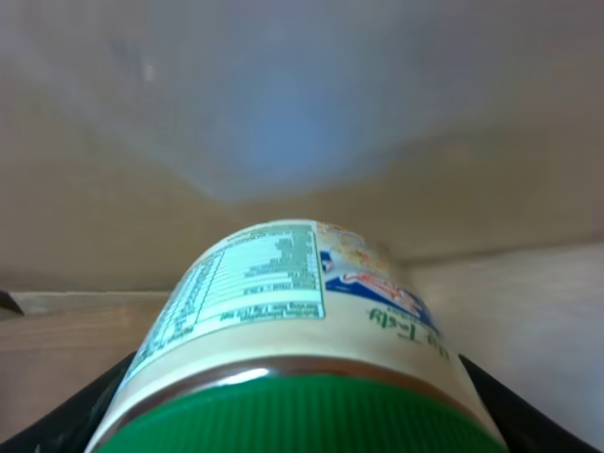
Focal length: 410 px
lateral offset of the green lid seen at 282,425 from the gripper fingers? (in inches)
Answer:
left: 0.1 in
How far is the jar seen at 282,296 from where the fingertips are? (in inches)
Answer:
1.2 in
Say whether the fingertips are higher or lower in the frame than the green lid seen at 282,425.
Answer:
higher
